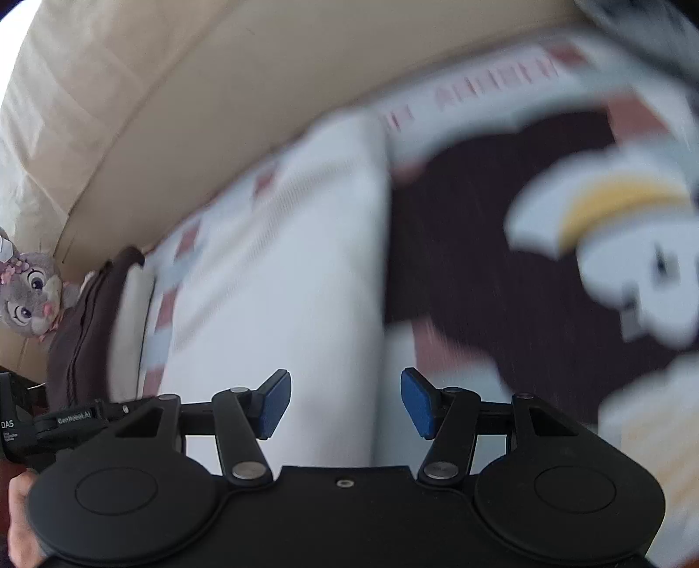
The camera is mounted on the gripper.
Verify: the spot at <146, 188> has smaller depth from the camera than the spot at <589, 267>. Answer: no
Which is closer to where the photo was taken from, the spot at <88, 316> or the spot at <148, 207>? Answer in a sentence. Answer: That would be the spot at <88, 316>.
dist the spot at <406, 57> to the spot at <589, 267>? Tell me briefly. Answer: Around 344 mm.
